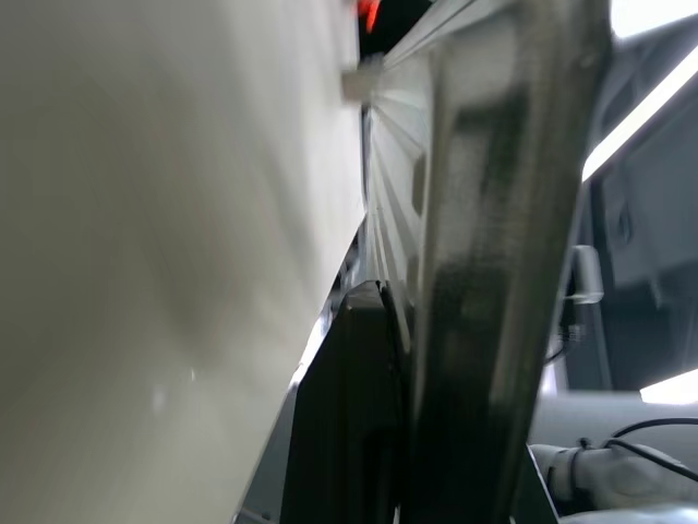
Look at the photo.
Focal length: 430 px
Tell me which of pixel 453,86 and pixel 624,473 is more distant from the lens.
Pixel 624,473
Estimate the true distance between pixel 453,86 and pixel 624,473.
~42.8 cm
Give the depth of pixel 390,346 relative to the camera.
~6.5 cm
